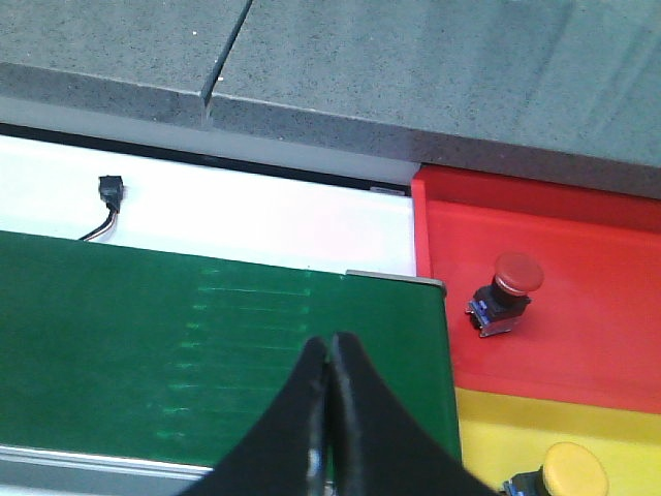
Query: To set a sponge in the opposite half of the image from the yellow button at [572, 470], should the robot put it in the left or right half?
Result: Left.
Query: Which way should the gripper move sideways to bump into the yellow button at [572, 470], left or right, from the camera's view?
Result: Right.
Query: Say the red button at [520, 274] is blown rightward. Does it drift toward the edge or the middle of the image?
Result: The edge.
Query: Want the yellow tray at [508, 431] closer to the image centre? Push it from which side, right or left?
Result: Right.
